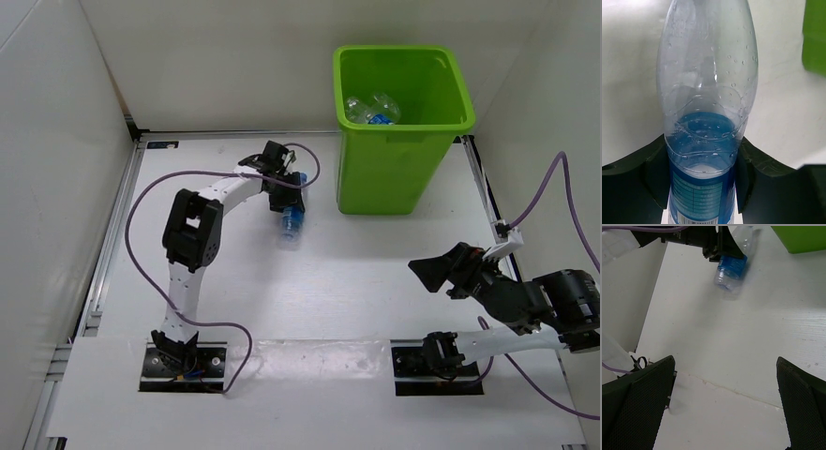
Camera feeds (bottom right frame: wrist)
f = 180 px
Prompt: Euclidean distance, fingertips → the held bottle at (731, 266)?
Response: 412mm.

